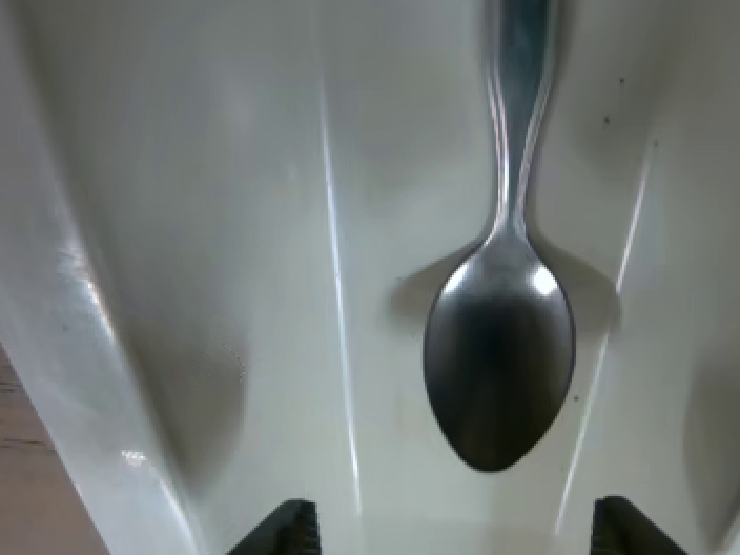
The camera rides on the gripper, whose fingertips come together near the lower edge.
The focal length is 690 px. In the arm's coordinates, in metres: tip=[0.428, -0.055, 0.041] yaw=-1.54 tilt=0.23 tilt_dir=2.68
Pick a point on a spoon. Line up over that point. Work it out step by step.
Spoon: pixel (497, 350)
Spot straight below the gripper: (476, 370)
Gap right in the image ~ 0.003 m
Gap up in the image ~ 0.003 m
Image right, in the arm's axes = (cos(yaw), sin(yaw)) = (cos(-1.54), sin(-1.54)) = (0.031, -1.000)
Image up, in the arm's axes = (-sin(yaw), cos(yaw)) = (1.000, 0.031)
Move = gap right * image right + gap up * image up = 0.003 * (0.031, -1.000) + 0.003 * (1.000, 0.031) = (0.003, -0.003) m
Goal = tip + move = (0.428, -0.055) + (0.003, -0.003) = (0.431, -0.058) m
Length of the move = sqrt(0.003**2 + (-0.003)**2) = 0.004 m
Lined up before moving (within 0.02 m)? 0.004 < 0.02, so yes
